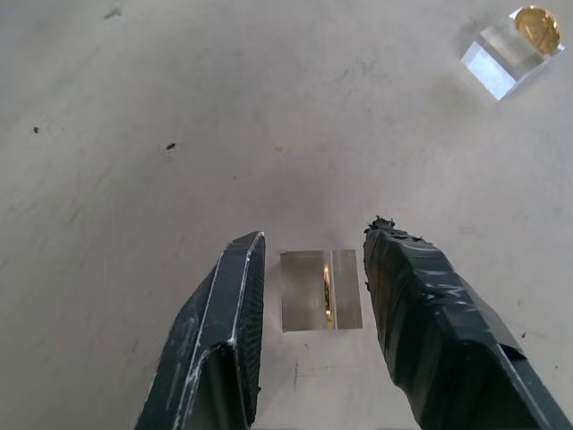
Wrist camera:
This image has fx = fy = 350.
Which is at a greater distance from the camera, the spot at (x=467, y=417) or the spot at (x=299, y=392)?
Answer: The spot at (x=299, y=392)
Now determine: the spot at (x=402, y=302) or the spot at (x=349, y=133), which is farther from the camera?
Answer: The spot at (x=349, y=133)
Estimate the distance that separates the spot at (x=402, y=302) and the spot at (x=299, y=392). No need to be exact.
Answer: 7 centimetres
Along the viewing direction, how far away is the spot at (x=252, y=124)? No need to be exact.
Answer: 16 centimetres
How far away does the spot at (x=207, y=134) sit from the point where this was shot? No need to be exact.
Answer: 15 centimetres
